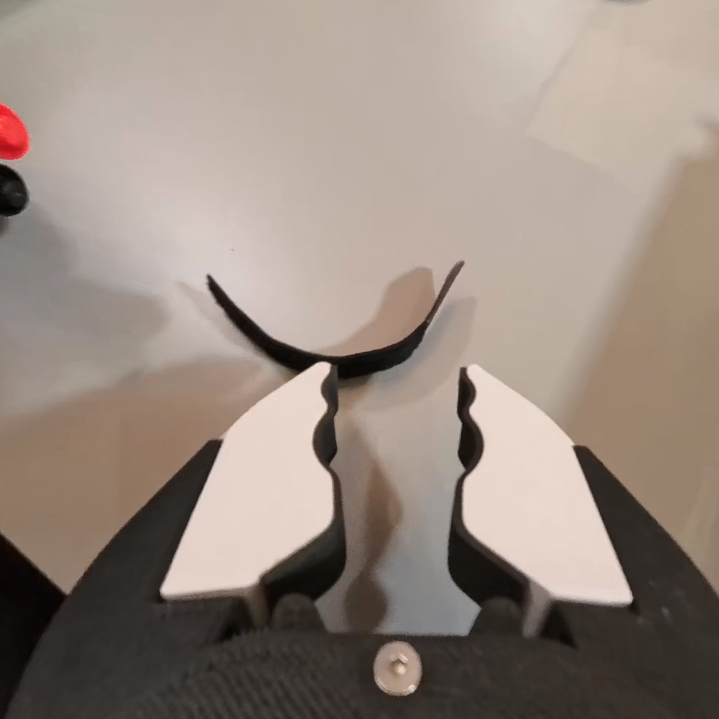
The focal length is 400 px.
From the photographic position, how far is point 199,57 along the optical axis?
0.918 ft

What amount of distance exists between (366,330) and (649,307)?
14.0 centimetres

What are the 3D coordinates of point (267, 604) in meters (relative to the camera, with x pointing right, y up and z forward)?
(-0.015, -0.040, 0.064)

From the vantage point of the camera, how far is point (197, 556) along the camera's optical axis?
0.224 ft

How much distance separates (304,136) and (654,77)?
0.22m

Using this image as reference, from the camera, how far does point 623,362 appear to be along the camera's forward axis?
0.576ft

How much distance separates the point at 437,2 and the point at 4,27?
11.07 inches

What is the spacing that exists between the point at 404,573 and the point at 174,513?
10.3cm

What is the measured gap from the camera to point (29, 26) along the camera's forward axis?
0.30 m

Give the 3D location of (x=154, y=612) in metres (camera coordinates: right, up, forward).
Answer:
(-0.030, -0.038, 0.060)

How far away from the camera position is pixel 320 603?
14.6 centimetres

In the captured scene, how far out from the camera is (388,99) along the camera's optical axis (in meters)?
0.26

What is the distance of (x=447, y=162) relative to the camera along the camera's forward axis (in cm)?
23.3

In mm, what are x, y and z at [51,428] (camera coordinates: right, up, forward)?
(-130, -31, 184)

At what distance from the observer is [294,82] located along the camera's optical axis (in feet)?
0.87

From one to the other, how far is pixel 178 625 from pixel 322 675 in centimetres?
2.4

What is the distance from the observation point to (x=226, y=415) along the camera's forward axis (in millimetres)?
181

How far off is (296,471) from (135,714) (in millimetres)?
45
